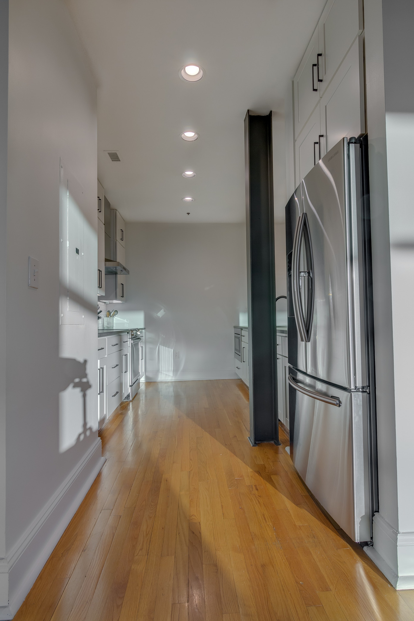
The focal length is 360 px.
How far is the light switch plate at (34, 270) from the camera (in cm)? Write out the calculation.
Edge pixels: (33, 258), (33, 287)
Real size ≈ 11.4 cm
Apparent size = 287 - 258 = 29 px
Depth = focal length · real size / apparent size = 360 · 11.4 / 29 = 141.5 cm
